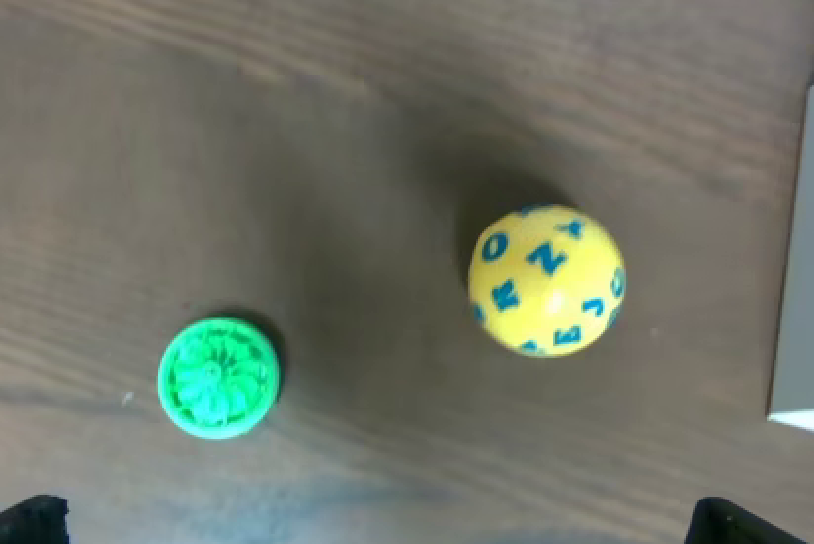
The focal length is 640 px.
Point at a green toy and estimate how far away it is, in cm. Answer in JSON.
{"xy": [220, 364], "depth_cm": 27.7}
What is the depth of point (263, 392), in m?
0.28
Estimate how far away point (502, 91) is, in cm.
34.0
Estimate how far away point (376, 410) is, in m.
0.30
